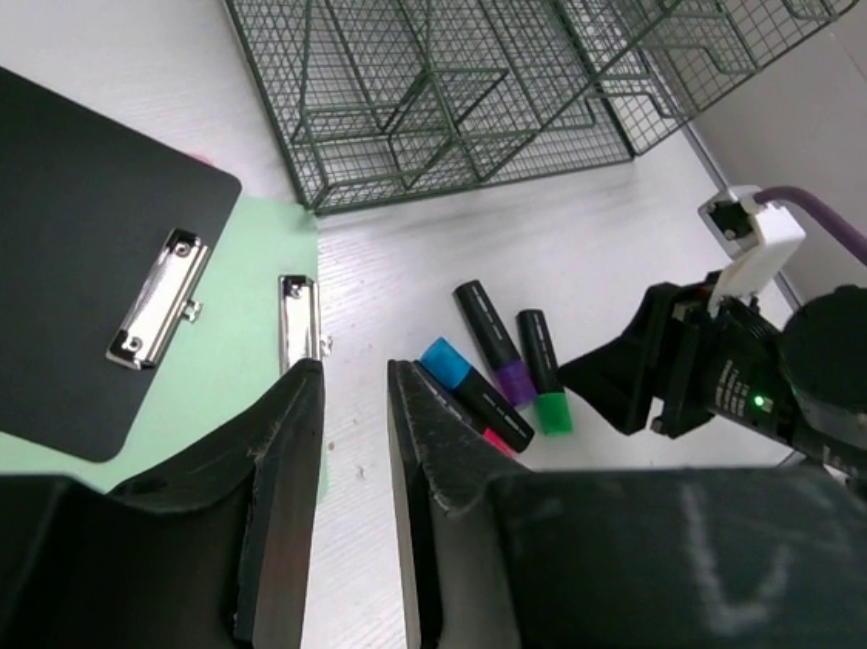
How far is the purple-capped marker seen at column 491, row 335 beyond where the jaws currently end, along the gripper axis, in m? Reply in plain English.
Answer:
The purple-capped marker seen at column 491, row 335 lies ahead of the gripper tips, along the gripper axis, by 0.198 meters.
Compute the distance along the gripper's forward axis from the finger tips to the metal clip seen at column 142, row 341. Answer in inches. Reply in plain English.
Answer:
The fingertips would draw level with the metal clip seen at column 142, row 341 after a forward move of 5.3 inches.
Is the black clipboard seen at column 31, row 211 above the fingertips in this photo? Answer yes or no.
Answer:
Yes.
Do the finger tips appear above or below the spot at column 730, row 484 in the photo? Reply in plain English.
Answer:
The finger tips appear above the spot at column 730, row 484 in the photo.
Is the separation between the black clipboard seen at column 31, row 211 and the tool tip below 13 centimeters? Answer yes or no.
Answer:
no
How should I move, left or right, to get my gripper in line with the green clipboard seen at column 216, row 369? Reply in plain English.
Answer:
To center on the green clipboard seen at column 216, row 369, the arm must translate left.
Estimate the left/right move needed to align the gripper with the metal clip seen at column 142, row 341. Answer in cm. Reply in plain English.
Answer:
Laterally, the metal clip seen at column 142, row 341 lies away from the gripper tips by 13.9 centimeters left.
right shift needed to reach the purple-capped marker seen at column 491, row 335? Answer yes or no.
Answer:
yes
